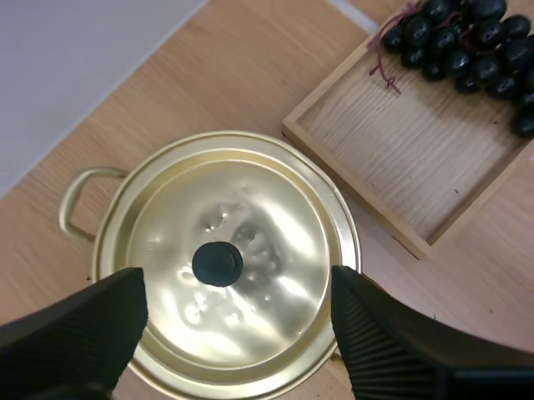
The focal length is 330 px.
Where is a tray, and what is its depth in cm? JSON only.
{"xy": [400, 158], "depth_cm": 27.1}
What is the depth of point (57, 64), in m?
0.315
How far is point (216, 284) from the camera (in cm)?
17.8
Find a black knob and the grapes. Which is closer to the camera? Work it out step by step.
Black knob: at (218, 262), depth: about 17.8 cm
Grapes: at (467, 42), depth: about 24.5 cm
Compare the depths: 17.8 < 24.5
Closer: black knob
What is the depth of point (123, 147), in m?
0.298
